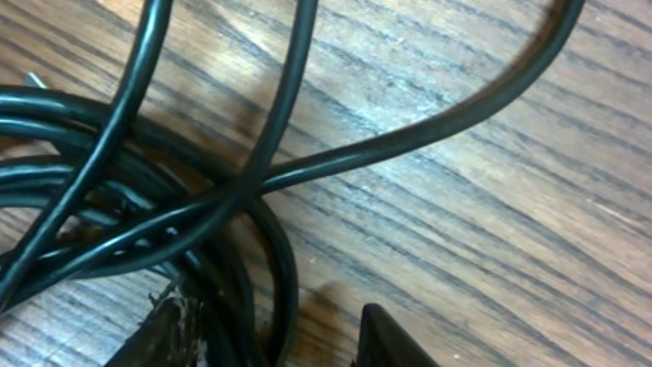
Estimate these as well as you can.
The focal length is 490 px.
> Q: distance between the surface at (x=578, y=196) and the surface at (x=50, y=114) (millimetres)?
Best guess: 123 mm.
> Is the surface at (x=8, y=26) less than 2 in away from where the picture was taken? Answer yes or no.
no
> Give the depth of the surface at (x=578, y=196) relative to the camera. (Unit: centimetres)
12.5 cm.
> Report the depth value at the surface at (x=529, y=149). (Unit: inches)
Roughly 4.9 in.
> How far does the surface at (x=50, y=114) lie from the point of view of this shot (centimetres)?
Somewhere near 9.7 cm.
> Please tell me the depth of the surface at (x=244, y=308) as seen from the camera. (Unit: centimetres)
Maybe 11.0 cm.
